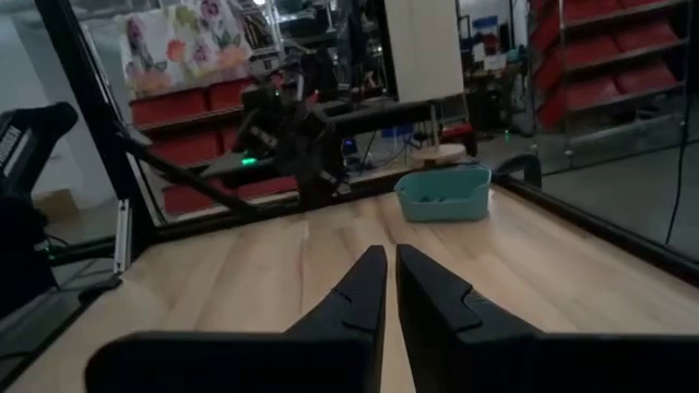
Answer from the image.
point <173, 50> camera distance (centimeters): 231.4
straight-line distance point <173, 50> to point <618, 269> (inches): 104.0
